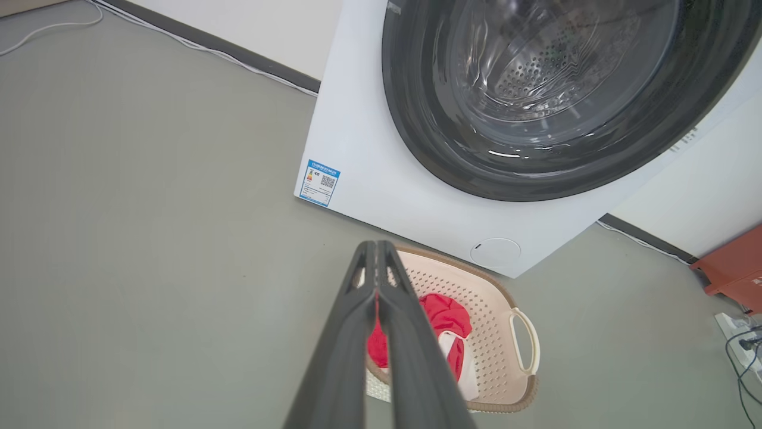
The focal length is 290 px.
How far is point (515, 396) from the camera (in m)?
0.427
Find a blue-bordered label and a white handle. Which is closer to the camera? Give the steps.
Blue-bordered label: pixel (321, 176), depth ≈ 61.0 cm
White handle: pixel (530, 371), depth ≈ 43.7 cm
Comparison: 43.7 < 61.0
Closer: white handle
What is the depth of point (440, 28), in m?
0.404
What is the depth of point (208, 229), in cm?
56.7
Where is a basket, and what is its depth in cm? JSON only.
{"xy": [443, 276], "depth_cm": 55.4}
